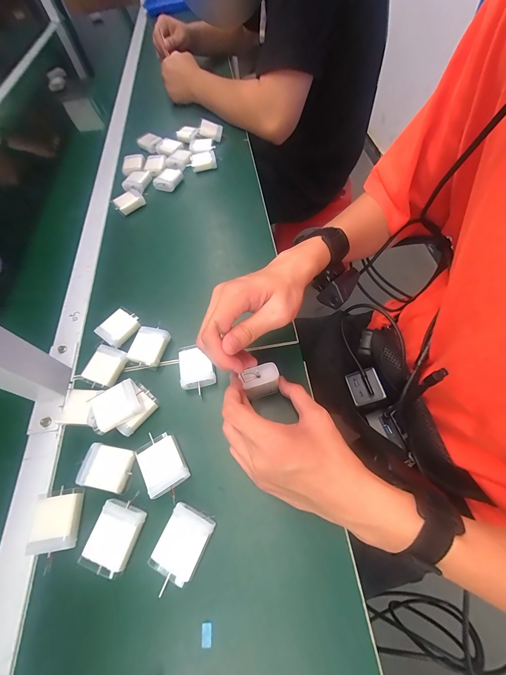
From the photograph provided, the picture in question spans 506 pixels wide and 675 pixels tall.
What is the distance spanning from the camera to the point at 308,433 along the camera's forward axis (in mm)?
239

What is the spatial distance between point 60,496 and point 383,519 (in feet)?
1.00

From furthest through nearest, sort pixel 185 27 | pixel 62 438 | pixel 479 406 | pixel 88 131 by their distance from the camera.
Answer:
1. pixel 88 131
2. pixel 185 27
3. pixel 62 438
4. pixel 479 406

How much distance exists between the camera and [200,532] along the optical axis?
0.24 m

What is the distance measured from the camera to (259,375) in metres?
0.28

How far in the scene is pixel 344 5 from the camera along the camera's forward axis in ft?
1.62

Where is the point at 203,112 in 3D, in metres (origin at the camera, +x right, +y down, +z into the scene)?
(-0.125, -0.564, 0.675)

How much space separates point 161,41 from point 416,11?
1317mm

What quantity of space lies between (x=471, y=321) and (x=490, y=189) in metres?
0.11

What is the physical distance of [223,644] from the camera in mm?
220

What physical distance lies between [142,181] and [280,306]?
0.47m

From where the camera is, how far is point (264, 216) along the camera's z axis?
0.49 m

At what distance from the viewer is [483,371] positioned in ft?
0.80

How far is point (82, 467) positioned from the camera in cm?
28.2

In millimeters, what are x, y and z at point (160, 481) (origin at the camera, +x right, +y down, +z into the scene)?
(-91, 143, 266)

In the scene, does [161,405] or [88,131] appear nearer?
[161,405]

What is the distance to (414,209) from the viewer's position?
0.35m

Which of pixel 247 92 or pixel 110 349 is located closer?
pixel 110 349

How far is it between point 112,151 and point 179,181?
0.817 ft

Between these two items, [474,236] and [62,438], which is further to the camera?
[62,438]

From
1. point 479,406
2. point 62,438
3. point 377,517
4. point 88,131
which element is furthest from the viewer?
point 88,131

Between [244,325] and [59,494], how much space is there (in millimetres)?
259

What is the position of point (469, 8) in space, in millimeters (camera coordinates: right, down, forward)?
(967, -1474, 1205)
